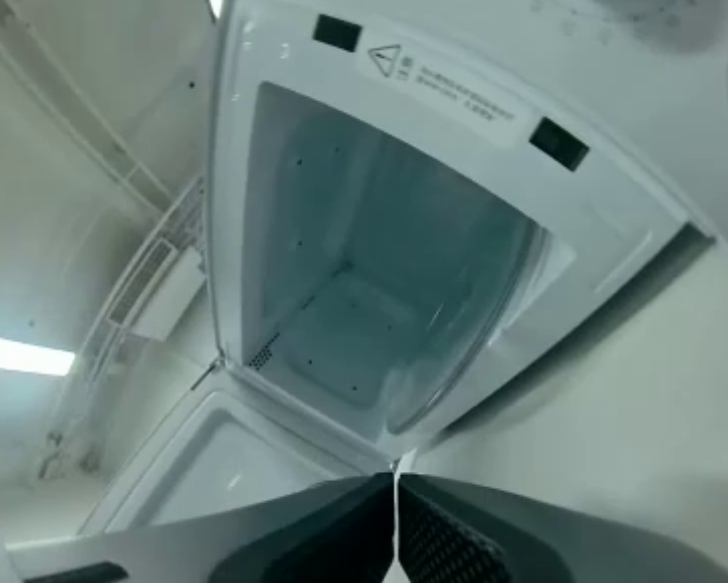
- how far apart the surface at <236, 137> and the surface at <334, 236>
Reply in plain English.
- Looks like 283 millimetres.
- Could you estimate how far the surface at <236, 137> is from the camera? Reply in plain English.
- Looks like 166 millimetres.
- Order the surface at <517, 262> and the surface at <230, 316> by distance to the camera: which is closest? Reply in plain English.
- The surface at <517, 262> is in front.
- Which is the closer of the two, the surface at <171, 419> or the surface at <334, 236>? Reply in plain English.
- The surface at <171, 419>, by the look of it.
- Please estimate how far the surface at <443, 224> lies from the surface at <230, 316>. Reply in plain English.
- My estimate is 287 millimetres.
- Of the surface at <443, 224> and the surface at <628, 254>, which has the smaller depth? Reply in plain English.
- Pretty sure it's the surface at <628, 254>.
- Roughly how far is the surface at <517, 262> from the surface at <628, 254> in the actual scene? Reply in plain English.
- The distance is about 76 millimetres.
